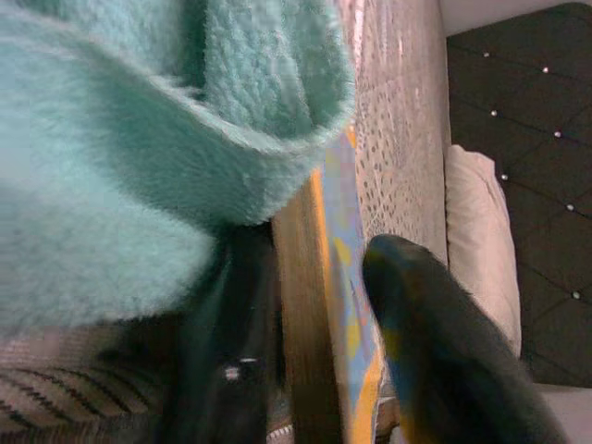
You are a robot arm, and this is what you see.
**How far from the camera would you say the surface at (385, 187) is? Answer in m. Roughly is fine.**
Around 0.32 metres.

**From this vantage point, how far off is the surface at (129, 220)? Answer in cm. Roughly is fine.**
Approximately 6 centimetres.

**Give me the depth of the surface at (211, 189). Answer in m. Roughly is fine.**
Its depth is about 0.07 metres.

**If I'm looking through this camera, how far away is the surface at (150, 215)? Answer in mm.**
It's 67 millimetres away.

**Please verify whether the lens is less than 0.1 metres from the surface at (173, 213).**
yes

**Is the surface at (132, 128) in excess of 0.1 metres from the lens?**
no

